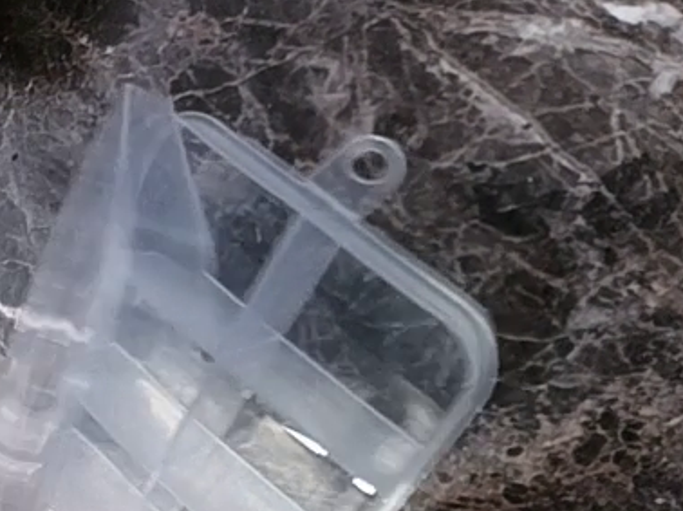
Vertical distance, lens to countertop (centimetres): 9.3
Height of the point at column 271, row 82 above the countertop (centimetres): 0.0
